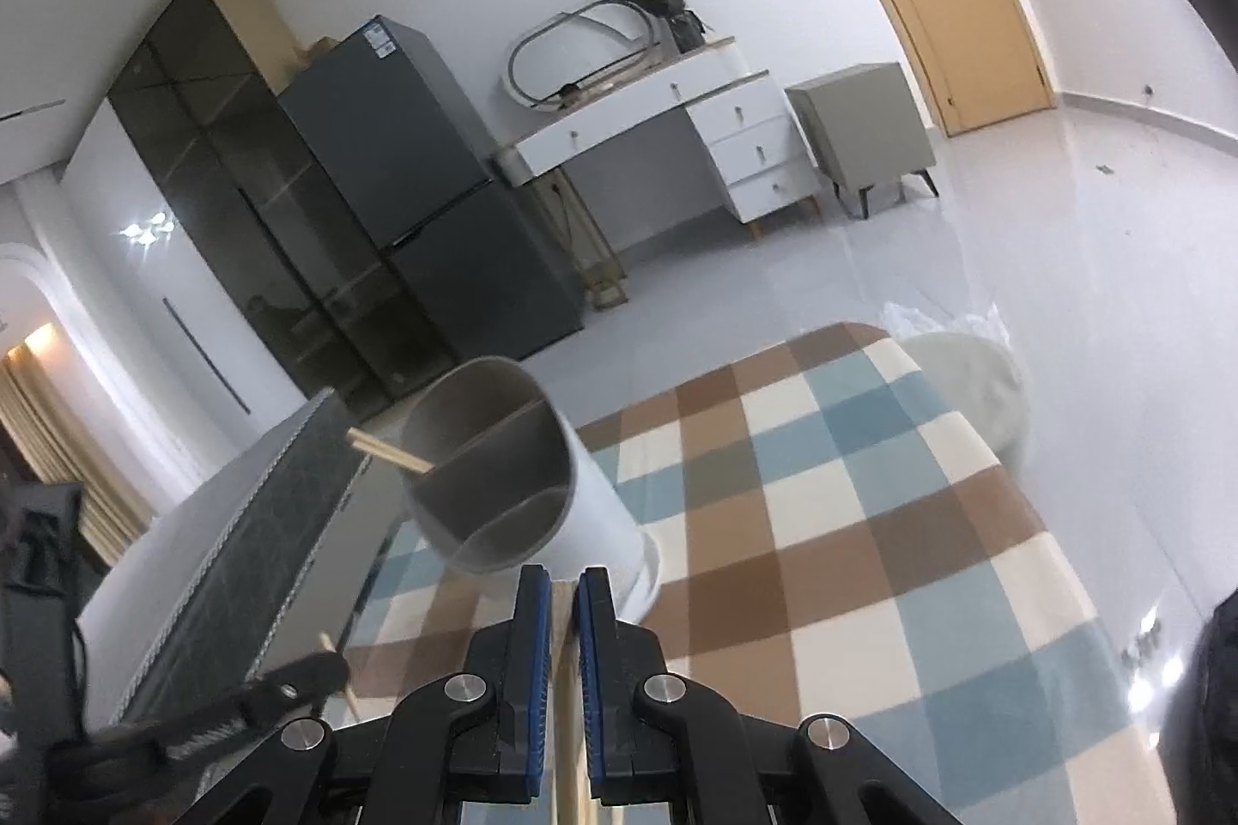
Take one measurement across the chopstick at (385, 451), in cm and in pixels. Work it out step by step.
True size ≈ 5.8 cm
Edge pixels: (347, 433), (428, 472)
Size in pixels = √((428 − 347)² + (472 − 433)²) = 90 px
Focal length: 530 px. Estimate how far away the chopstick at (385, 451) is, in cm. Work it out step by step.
Depth = focal length × true size / size in pixels = 530 × 5.8 / 90 = 34.2 cm
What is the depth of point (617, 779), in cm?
6.3
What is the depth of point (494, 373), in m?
0.334
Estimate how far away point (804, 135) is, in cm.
155.1
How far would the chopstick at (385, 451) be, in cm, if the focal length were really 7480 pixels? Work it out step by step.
Depth = focal length × true size / size in pixels = 7480 × 5.8 / 90 = 482.0 cm
